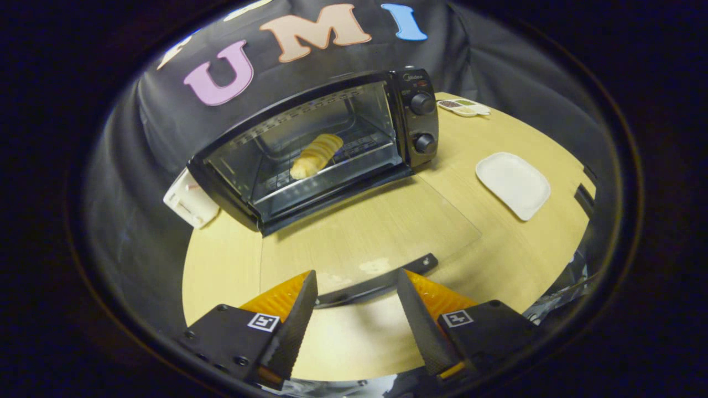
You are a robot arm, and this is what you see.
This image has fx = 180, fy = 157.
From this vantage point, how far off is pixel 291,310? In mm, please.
81
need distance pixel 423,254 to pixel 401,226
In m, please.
0.052
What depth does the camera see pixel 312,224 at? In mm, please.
268
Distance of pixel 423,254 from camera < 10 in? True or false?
True.
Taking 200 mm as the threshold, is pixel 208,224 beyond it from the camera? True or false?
True.
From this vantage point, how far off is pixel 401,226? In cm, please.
22.8
